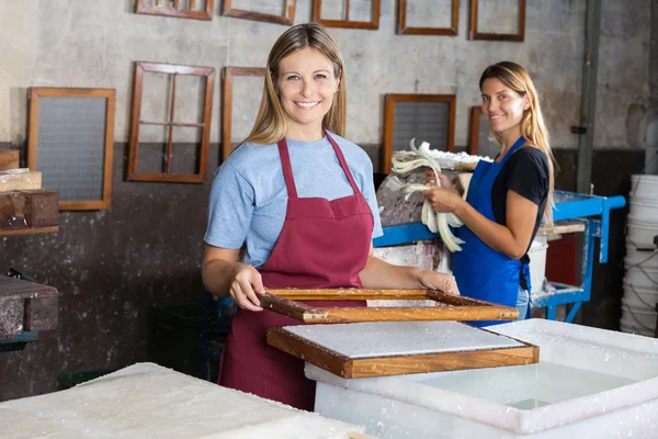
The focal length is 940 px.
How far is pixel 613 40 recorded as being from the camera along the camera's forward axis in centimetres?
726

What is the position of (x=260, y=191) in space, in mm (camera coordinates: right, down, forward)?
(-177, -72, 2422)

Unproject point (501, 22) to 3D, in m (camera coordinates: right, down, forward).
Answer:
(1.21, -1.37, 6.54)

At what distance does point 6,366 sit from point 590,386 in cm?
364

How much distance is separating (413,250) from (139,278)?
6.00ft

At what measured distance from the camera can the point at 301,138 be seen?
101 inches

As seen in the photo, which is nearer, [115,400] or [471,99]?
[115,400]

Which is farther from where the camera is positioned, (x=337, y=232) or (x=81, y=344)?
(x=81, y=344)

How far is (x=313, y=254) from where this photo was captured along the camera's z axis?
2475 mm

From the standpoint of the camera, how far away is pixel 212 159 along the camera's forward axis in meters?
5.40

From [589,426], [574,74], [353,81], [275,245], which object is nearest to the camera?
[589,426]

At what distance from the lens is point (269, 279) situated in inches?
97.4

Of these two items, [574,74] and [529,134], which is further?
[574,74]

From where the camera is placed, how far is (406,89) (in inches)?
243

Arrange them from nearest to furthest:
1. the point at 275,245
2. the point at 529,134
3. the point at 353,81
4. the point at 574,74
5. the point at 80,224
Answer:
the point at 275,245 < the point at 529,134 < the point at 80,224 < the point at 353,81 < the point at 574,74

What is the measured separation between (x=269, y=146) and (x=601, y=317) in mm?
5621

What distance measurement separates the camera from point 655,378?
71.8 inches

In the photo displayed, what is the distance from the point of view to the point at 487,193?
151 inches

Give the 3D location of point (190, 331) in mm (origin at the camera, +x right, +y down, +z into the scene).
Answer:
(-711, 576, 4805)

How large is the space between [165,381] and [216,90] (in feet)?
12.2

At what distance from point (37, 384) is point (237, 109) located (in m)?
1.89

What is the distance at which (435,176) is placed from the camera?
407 cm

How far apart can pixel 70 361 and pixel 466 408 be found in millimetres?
3804
